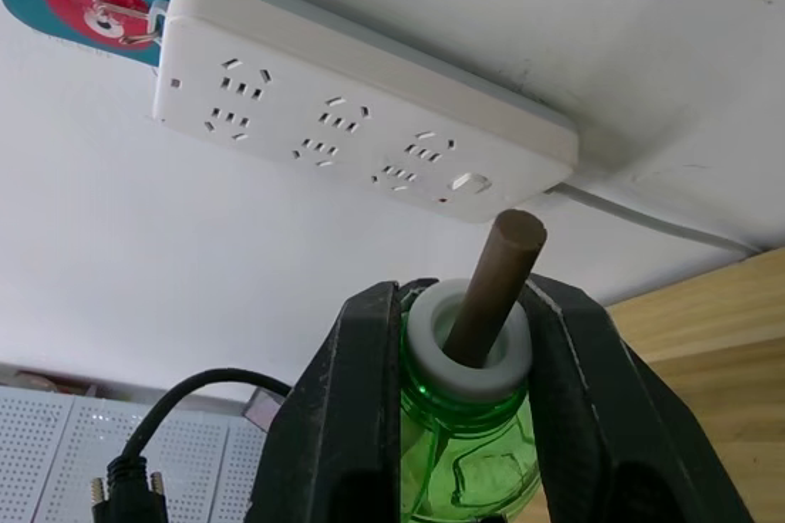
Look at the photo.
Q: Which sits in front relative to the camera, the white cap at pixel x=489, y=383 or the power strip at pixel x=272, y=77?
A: white cap
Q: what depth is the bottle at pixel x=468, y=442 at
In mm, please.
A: 88
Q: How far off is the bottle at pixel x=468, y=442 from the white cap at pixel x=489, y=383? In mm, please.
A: 15
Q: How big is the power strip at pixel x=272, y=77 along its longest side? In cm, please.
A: 17.2
